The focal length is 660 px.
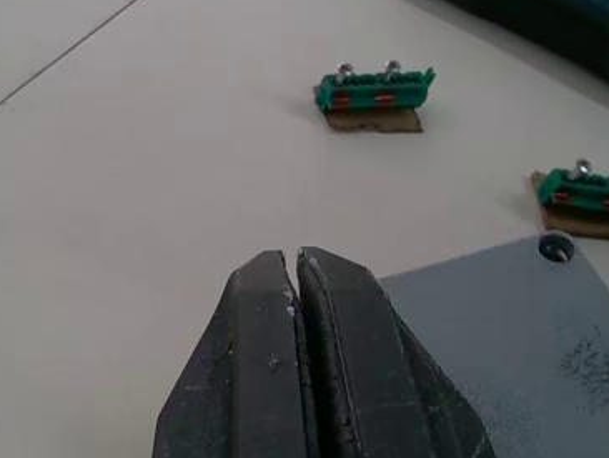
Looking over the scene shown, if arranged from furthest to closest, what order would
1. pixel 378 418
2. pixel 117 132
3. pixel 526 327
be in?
1. pixel 117 132
2. pixel 526 327
3. pixel 378 418

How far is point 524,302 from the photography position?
0.438 feet

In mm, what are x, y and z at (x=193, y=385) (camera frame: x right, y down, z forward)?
(-11, 16, 67)

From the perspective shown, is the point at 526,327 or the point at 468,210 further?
the point at 468,210

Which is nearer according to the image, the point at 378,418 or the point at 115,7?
the point at 378,418

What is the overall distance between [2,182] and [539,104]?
0.228m

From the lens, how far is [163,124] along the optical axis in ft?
0.783

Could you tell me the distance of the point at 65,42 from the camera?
0.250 metres

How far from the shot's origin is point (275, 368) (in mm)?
67

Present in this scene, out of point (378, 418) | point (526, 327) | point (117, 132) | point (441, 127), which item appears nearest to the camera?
point (378, 418)

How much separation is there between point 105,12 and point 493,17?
0.604 feet

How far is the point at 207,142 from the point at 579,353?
0.149m

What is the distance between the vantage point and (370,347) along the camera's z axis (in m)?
0.070

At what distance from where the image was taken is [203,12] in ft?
0.925

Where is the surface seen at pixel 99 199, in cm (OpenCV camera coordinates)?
(-6.8, -1.0, 21.2)

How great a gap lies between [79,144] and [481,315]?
0.500 ft

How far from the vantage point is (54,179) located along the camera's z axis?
21.1 centimetres

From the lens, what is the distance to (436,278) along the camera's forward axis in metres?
0.139

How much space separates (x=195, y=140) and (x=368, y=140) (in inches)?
2.71

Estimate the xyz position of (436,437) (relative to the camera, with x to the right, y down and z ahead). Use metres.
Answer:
(0.012, 0.020, 0.064)

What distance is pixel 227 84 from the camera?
0.259 m

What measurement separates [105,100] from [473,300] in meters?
0.161
